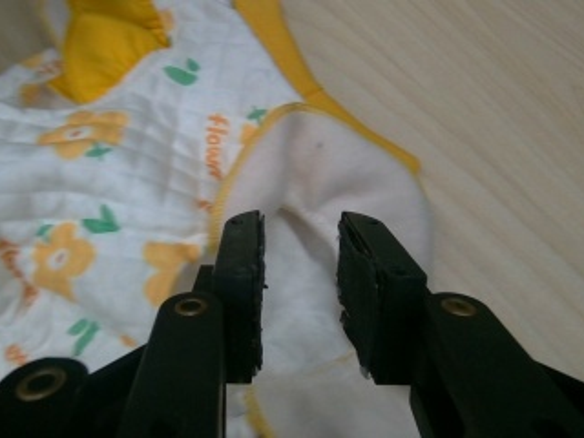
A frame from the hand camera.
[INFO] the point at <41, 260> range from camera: 128 millimetres
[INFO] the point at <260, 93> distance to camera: 156 millimetres
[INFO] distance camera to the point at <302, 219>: 140 millimetres
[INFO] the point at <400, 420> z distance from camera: 149 millimetres
